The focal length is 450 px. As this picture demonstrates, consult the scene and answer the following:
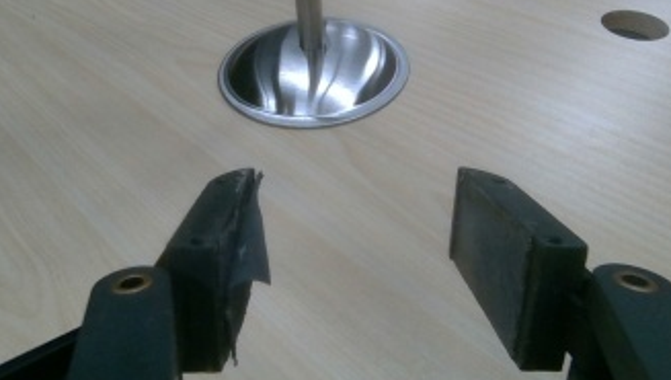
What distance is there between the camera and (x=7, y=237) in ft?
0.83

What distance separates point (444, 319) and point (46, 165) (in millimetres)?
269

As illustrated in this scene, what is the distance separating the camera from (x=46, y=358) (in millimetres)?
61

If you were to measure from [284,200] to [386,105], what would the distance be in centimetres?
10.8

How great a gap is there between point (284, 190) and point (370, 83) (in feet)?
0.37

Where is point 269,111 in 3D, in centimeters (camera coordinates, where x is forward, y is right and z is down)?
(31.2, -4.7, -5.5)

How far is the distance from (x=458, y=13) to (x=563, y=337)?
377mm

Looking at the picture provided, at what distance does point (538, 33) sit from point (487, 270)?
34.9 centimetres

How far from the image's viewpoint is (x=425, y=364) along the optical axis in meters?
0.20

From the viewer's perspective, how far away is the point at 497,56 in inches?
13.98

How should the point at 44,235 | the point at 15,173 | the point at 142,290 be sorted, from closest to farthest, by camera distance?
1. the point at 142,290
2. the point at 44,235
3. the point at 15,173

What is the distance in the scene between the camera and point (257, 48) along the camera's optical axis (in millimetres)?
362

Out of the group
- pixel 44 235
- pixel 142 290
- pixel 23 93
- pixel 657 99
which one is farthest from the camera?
pixel 23 93

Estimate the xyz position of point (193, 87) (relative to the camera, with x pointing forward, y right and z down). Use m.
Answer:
(0.341, -0.111, -0.080)

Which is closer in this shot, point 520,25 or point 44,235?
point 44,235

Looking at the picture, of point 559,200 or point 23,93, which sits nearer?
point 559,200

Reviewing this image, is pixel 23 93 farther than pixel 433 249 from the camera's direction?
Yes

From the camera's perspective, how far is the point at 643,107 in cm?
31.2

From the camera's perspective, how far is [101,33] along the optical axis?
396 millimetres

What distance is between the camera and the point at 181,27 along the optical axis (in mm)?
399

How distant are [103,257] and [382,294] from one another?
15.4 cm

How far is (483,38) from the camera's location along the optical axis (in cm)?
37.3

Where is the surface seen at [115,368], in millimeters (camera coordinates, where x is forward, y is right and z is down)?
(51, -26, 21)
